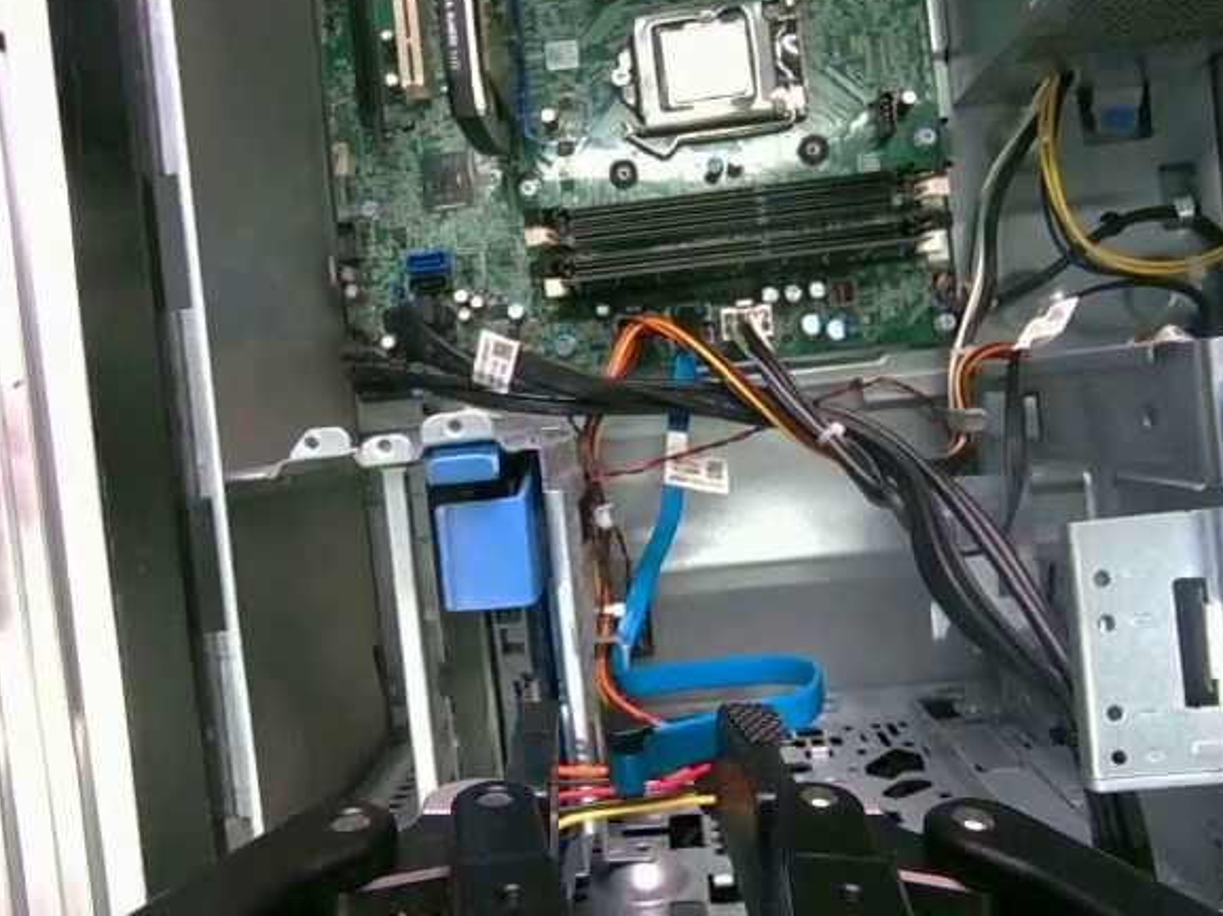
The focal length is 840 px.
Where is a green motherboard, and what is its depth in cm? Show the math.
Location: (712, 79)
Edge pixels: (330, 139), (937, 115)
Apparent span = sqrt((937 - 330)^2 + (139 - 115)^2) = 607 px
Physical span: about 24.7 cm
Depth = focal length * physical span / apparent span = 840 * 24.7 / 607 = 34.2 cm
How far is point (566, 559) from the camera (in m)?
0.213
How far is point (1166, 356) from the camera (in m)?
0.198
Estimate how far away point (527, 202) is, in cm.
34.2
